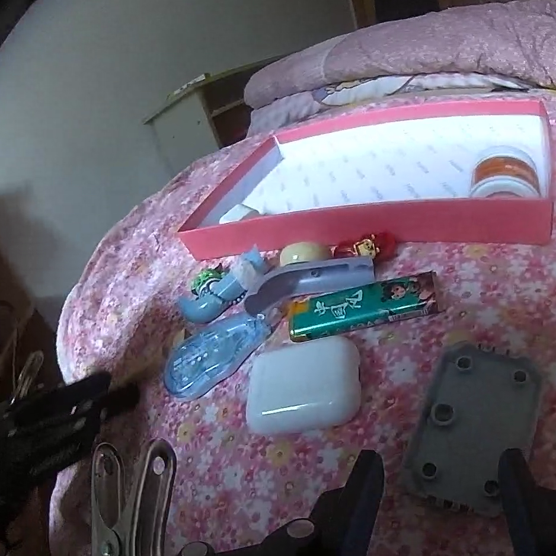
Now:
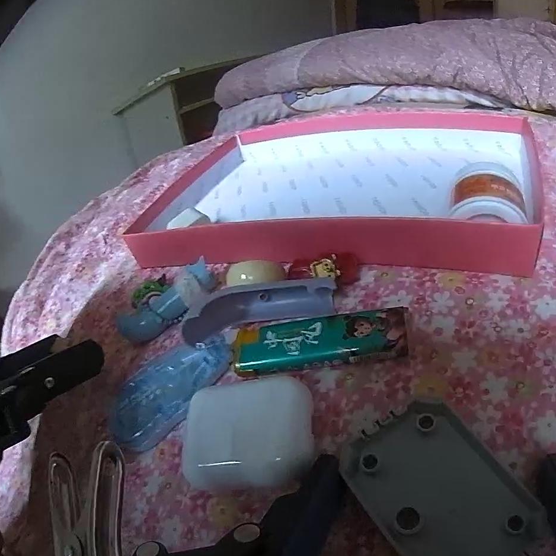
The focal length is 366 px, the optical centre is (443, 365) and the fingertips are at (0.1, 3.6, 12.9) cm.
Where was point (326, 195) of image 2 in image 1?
[363, 184]
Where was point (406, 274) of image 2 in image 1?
[437, 248]
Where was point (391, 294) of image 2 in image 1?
[425, 266]
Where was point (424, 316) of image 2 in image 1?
[454, 283]
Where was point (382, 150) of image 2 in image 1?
[412, 140]
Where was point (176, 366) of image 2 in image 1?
[222, 335]
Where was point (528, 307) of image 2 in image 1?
[545, 270]
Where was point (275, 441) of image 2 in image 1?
[328, 391]
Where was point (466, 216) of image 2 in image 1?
[485, 194]
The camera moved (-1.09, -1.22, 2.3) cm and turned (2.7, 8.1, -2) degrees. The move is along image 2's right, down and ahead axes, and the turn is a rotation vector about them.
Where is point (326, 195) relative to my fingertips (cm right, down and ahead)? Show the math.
Same point in image 1: (363, 184)
Lens distortion: too large to triangulate
Depth by eye ≈ 22.7 cm
Right of the camera ≈ -8.2 cm
Down from the camera ≈ -12.0 cm
Offset = (right, down, depth) - fingertips = (-8.2, -12.0, 22.7) - (0.1, 3.6, 12.9) = (-8.3, -15.6, 9.8) cm
If I closed now, would that point be between the fingertips? no
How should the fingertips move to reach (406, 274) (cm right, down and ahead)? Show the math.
Same point in image 1: (437, 248)
Lens distortion: too large to triangulate
Depth by eye ≈ 17.9 cm
Right of the camera = (x - centre x) × depth / focal length = (406 - 443) × 17.9 / 366 = -1.8 cm
Down from the camera = (y - centre y) × depth / focal length = (274 - 365) × 17.9 / 366 = -4.5 cm
Offset = (right, down, depth) - fingertips = (-1.8, -4.5, 17.9) - (0.1, 3.6, 12.9) = (-1.9, -8.1, 5.0) cm
If I closed now, would that point be between the fingertips? no
